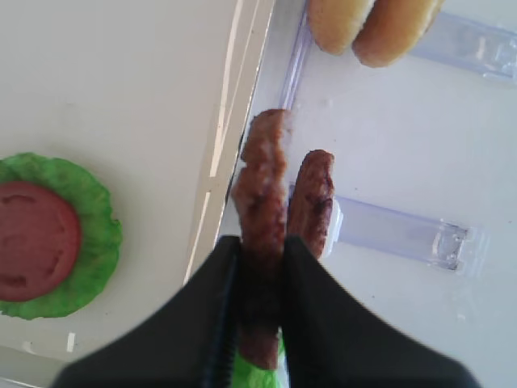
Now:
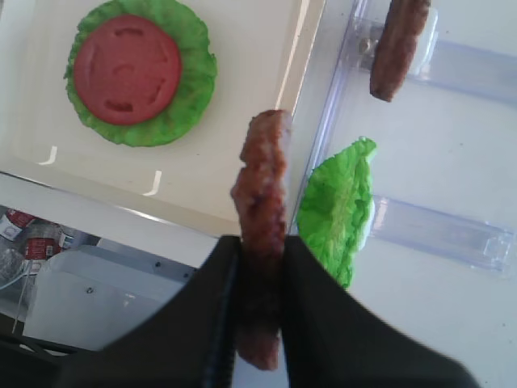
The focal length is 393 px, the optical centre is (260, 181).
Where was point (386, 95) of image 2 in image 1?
hidden
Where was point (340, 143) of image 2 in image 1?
hidden
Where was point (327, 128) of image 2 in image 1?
hidden
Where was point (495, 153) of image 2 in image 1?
[403, 305]
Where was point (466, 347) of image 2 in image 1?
out of view
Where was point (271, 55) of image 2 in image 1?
[182, 209]
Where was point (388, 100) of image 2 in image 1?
hidden
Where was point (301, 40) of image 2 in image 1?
[213, 194]
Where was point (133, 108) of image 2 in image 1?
[27, 282]
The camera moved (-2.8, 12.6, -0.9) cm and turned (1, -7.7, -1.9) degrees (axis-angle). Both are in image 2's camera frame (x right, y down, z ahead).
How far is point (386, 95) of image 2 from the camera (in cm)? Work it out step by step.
Match in image 1: hidden, so can't triangulate
Depth by eye ≈ 24.2 cm
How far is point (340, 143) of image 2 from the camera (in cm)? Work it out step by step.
Match in image 1: hidden, so can't triangulate
Depth by eye ≈ 31.3 cm
